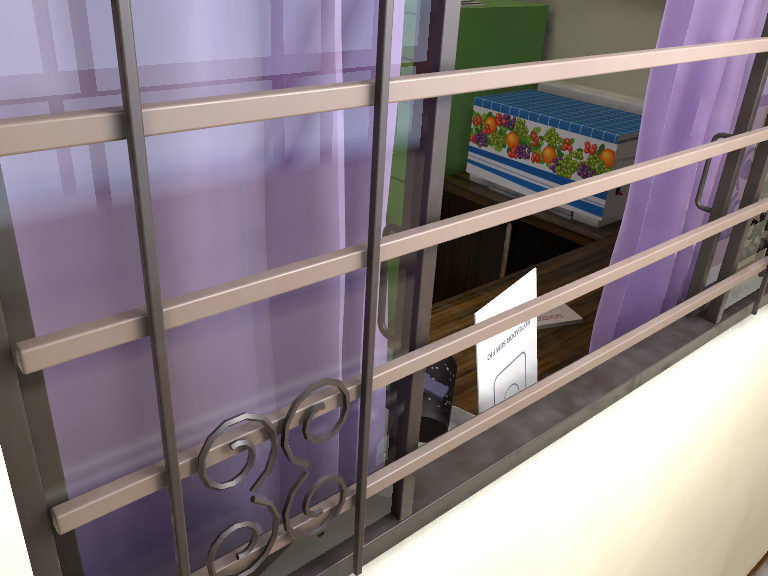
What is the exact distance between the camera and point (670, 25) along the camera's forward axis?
3.569 feet

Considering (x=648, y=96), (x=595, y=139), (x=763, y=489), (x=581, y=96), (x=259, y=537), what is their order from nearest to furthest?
(x=259, y=537) < (x=648, y=96) < (x=763, y=489) < (x=595, y=139) < (x=581, y=96)

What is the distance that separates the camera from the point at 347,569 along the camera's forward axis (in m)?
0.71

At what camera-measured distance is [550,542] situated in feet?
2.91

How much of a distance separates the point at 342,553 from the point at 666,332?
69.9cm

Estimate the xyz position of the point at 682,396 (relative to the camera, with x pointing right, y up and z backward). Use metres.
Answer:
(0.445, -0.162, -1.035)

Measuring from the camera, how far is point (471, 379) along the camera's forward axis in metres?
1.47

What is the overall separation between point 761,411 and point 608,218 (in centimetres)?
104.4

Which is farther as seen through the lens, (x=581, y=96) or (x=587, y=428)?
(x=581, y=96)

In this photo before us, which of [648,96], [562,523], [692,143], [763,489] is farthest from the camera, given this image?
[763,489]

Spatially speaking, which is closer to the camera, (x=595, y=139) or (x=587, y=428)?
(x=587, y=428)

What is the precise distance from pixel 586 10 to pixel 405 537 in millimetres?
2443

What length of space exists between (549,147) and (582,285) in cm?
165.5

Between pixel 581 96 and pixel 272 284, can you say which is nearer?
pixel 272 284

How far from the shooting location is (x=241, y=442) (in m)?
0.51

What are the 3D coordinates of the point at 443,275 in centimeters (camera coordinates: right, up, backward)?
(24.7, 5.2, -288.8)

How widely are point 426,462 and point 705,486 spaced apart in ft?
2.76

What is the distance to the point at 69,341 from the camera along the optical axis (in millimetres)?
395

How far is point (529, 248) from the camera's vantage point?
2519 millimetres

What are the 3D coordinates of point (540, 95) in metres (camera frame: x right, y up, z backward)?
(0.589, 0.724, -2.614)

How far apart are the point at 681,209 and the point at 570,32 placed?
1705mm

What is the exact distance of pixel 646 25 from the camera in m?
2.50

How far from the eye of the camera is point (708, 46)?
75.6 centimetres
